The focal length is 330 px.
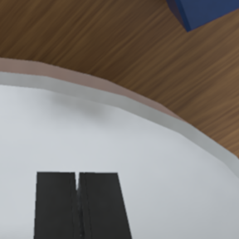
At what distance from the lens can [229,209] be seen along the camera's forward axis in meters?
0.120

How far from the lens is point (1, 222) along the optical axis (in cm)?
17.0

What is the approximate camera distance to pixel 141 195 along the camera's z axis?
0.510 feet

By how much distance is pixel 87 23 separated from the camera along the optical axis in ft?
0.359

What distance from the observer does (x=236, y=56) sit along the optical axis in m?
0.129

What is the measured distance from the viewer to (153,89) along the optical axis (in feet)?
0.438

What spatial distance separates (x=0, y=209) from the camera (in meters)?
0.163

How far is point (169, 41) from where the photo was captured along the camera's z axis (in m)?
0.120

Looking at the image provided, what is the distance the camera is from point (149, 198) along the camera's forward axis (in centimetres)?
15.3
